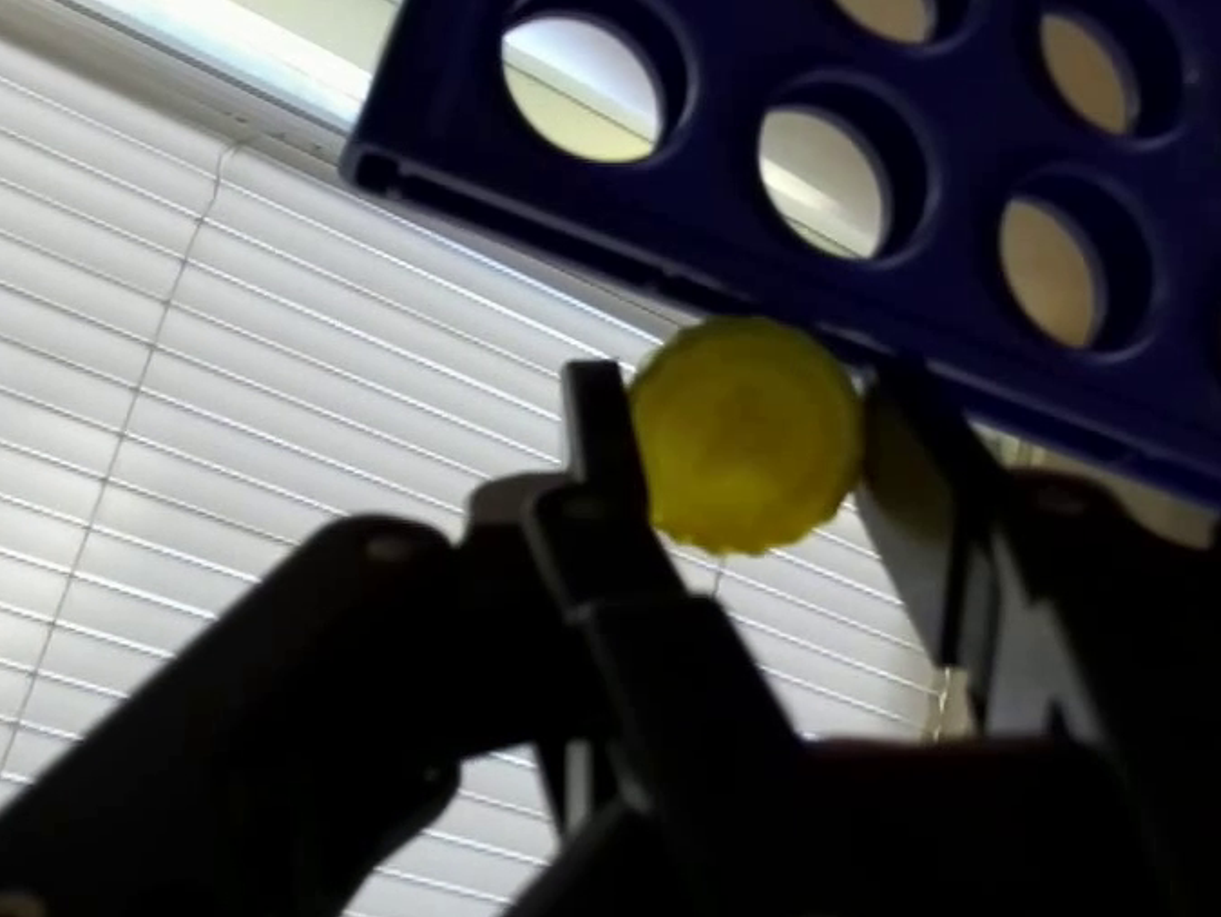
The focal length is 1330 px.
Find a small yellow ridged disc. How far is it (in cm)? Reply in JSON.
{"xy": [741, 392], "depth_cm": 15.0}
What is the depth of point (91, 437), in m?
0.58
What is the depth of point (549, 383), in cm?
68.9
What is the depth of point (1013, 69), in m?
0.16
